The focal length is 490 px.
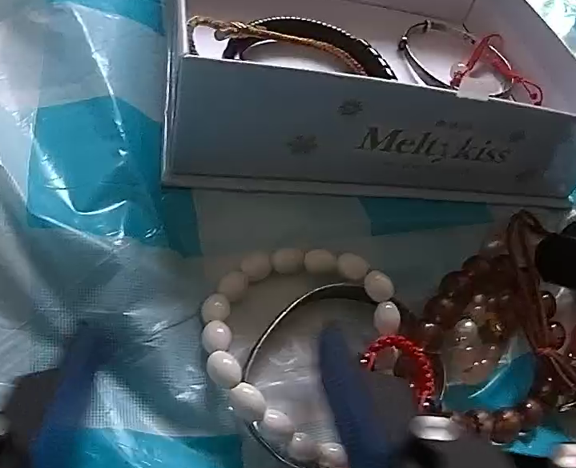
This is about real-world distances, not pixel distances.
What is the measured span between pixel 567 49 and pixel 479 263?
0.389ft

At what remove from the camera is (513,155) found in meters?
0.168

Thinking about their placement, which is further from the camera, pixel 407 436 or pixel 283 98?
pixel 283 98

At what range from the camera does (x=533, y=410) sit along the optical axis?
14.4 centimetres

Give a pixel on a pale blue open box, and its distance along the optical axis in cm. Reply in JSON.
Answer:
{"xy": [382, 155], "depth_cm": 15.9}

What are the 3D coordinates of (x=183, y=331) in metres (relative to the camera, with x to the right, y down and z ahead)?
(-0.027, 0.026, 0.125)

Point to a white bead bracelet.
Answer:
(230,374)

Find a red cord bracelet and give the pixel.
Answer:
[408, 367]

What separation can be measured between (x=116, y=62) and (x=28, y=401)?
13.3 cm

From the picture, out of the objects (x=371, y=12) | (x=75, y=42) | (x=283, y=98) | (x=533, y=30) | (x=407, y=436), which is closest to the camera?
(x=407, y=436)

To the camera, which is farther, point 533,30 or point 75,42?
point 533,30

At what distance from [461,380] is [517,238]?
0.204ft

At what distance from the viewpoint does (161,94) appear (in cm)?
16.8

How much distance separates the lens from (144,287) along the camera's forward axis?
12.5 centimetres

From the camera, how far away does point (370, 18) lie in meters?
0.243

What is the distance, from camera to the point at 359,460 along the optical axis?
2.96 inches

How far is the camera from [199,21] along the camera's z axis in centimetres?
19.9

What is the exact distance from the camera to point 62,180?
0.129 metres

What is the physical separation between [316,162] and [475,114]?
0.178ft

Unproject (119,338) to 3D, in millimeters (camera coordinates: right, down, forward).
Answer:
(-42, 27, 119)
